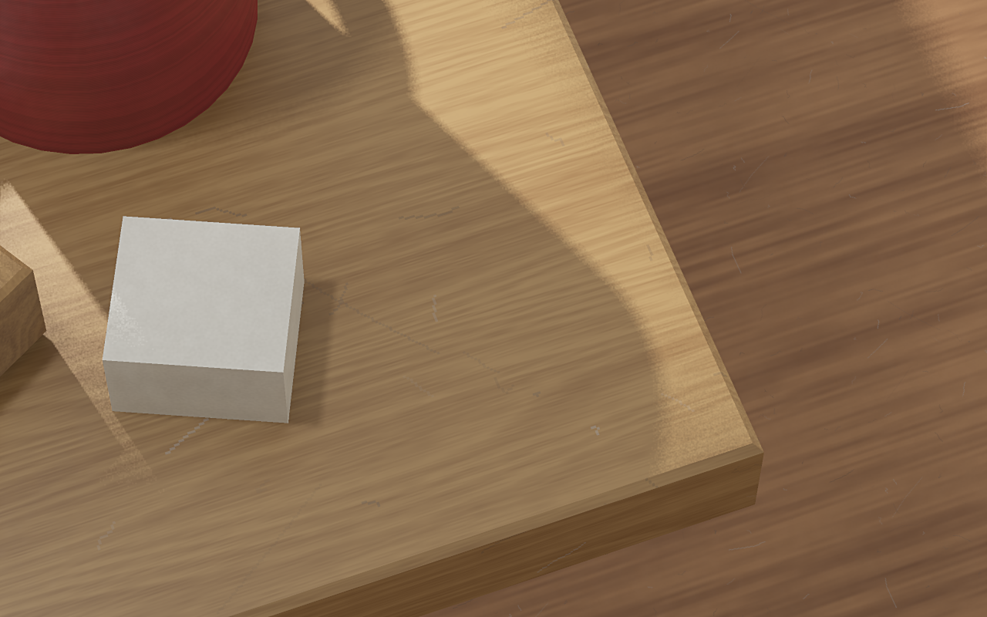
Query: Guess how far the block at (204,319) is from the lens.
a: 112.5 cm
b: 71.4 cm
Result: b
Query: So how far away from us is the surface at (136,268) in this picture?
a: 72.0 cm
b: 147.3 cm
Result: a
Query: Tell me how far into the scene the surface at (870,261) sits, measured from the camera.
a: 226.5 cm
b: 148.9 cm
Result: b
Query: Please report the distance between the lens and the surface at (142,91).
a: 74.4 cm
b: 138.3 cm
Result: a
